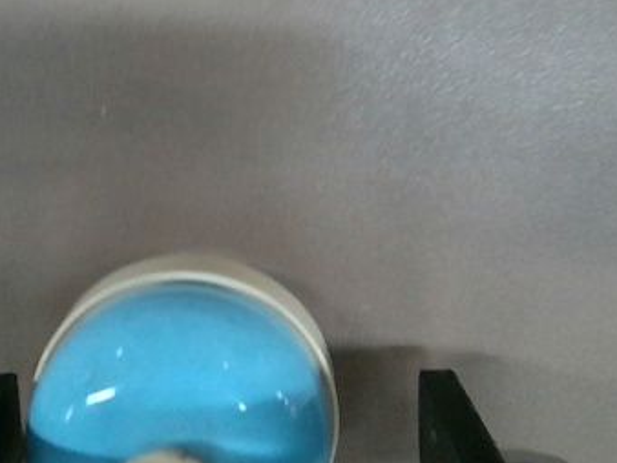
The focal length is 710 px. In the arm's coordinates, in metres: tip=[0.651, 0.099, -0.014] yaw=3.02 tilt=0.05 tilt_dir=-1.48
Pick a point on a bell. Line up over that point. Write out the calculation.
Bell: at (183, 418)
Spot straight below the gripper: (218, 387)
Error right in the image ~ -0.003 m
Error up in the image ~ 0.015 m, after correcting for the viewing angle (in raw pixels, the point is below the landing spot)
Image right, in the arm's axes = (cos(yaw), sin(yaw)) = (cos(3.02), sin(3.02)) = (-0.993, 0.121)
Image up, in the arm's axes = (-sin(yaw), cos(yaw)) = (-0.121, -0.993)
Move = error right * image right + error up * image up = -0.003 * (-0.993, 0.121) + 0.015 * (-0.121, -0.993) = (0.001, -0.015) m
Target = tip + move = (0.651, 0.099) + (0.001, -0.015) = (0.652, 0.084) m
Distance to move = sqrt(0.001**2 + (-0.015)**2) = 0.015 m
Lined up already (within 0.02 m)? 0.015 < 0.02, so yes
